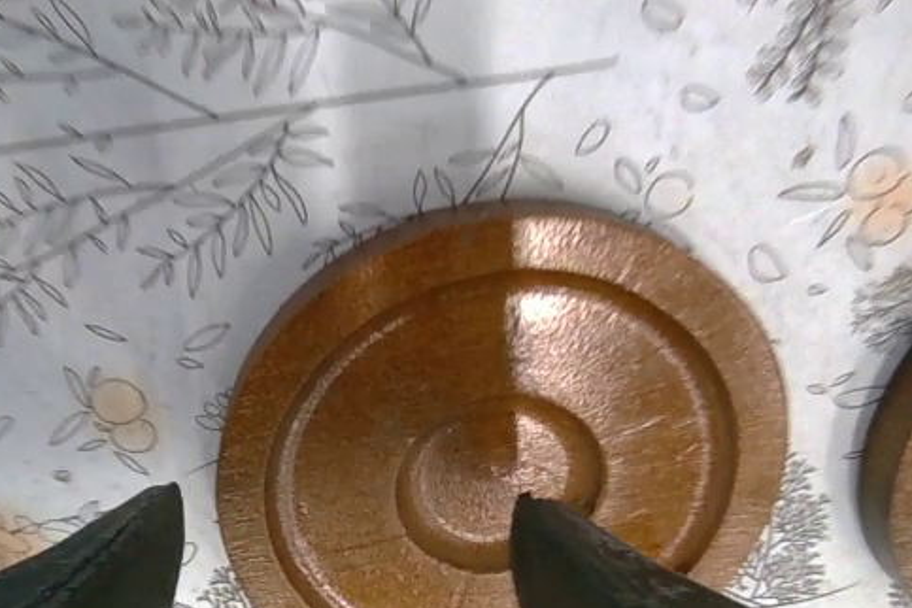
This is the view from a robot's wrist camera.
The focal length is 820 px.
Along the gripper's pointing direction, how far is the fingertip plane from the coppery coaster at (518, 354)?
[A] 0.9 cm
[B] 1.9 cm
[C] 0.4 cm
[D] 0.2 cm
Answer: B
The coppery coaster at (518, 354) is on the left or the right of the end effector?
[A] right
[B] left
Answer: A
